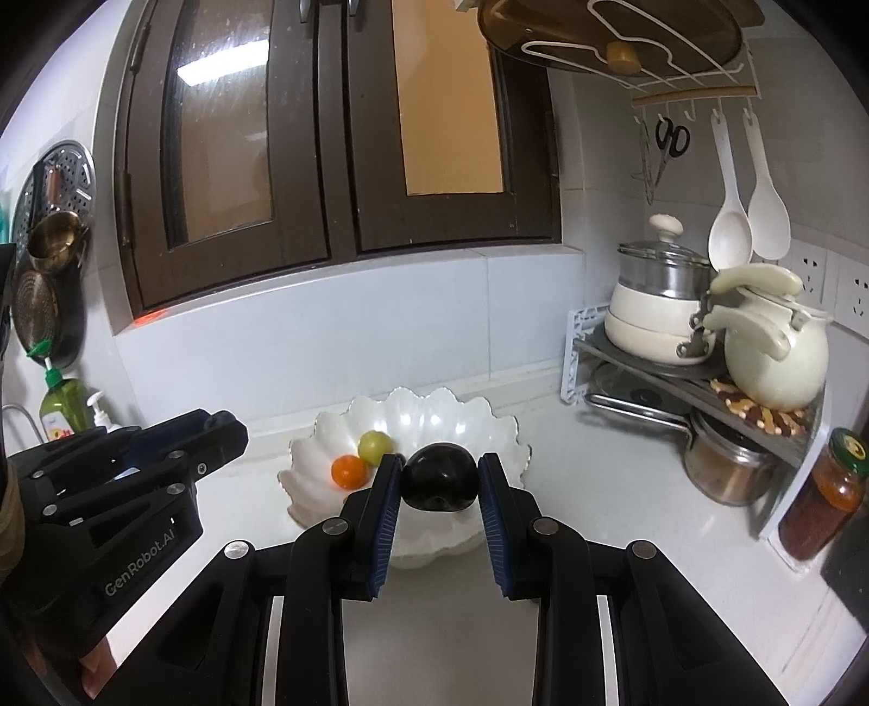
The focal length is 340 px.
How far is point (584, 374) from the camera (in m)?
0.524
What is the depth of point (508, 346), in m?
0.535
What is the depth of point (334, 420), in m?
0.448
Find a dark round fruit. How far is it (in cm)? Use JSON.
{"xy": [439, 479], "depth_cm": 11.4}
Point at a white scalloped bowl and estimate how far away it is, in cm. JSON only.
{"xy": [414, 422], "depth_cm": 48.0}
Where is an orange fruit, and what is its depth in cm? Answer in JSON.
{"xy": [348, 469], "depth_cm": 38.7}
